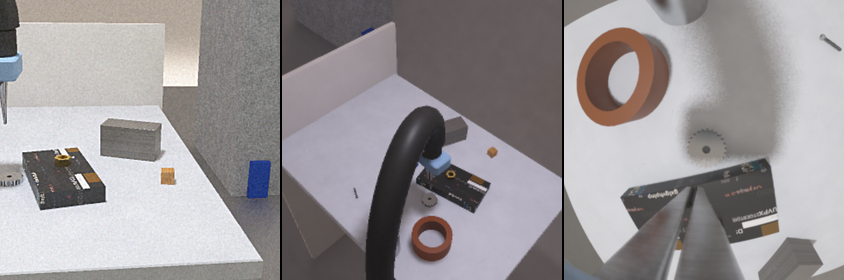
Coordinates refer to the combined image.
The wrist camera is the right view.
1. Checking: how far is the bolt located at (x=830, y=42) from my camera right now (centimeters)? Roughly is fine.
From where the picture was taken, the bolt located at (x=830, y=42) is about 15 cm away.
2. Compute the norm of the vector from the bolt located at (x=830, y=42) to the gear located at (x=703, y=154). I need it in centimeters. Roughly is fine.
A straight line from the bolt located at (x=830, y=42) to the gear located at (x=703, y=154) would be 23 cm long.
3. Compute the norm of the vector from the block located at (x=792, y=261) to the box located at (x=727, y=195). I need it in centimeters. Roughly is fine.
distance from the block located at (x=792, y=261) to the box located at (x=727, y=195) is roughly 16 cm
